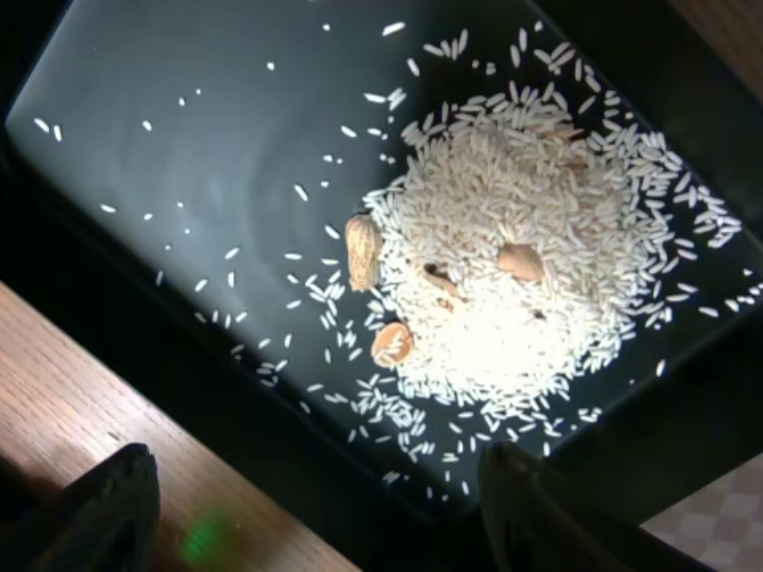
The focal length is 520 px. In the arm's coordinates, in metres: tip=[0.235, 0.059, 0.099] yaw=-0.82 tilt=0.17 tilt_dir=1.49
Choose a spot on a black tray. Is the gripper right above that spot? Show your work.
Black tray: at (662, 445)
Spot straight below the gripper: (345, 285)
Error right in the picture ≈ 0.116 m
Error up in the picture ≈ -0.048 m
Picture right, in the arm's axes = (cos(yaw), sin(yaw)) = (cos(-0.82), sin(-0.82)) = (0.682, -0.731)
Picture up, in the arm's axes = (-sin(yaw), cos(yaw)) = (0.731, 0.682)
Move = error right × picture right + error up × picture up = 0.116 × (0.682, -0.731) + (-0.048) × (0.731, 0.682) = (0.044, -0.118) m
Target = tip + move = (0.235, 0.059) + (0.044, -0.118) = (0.279, -0.059) m
Length of the move = √(0.044² + (-0.118)²) = 0.126 m
Lined up (within 0.02 m)? 0.126 ≥ 0.02, so no
